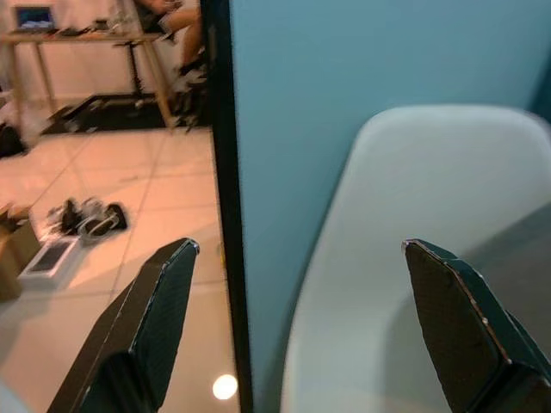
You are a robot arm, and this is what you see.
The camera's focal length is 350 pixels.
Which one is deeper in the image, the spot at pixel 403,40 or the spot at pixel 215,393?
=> The spot at pixel 215,393.
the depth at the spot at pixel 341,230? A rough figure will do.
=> 49 centimeters.
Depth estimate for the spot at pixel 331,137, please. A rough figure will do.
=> 47 centimeters.
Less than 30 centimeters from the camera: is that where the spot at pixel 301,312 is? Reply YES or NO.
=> NO.
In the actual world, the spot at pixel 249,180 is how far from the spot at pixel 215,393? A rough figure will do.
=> 70 centimeters.
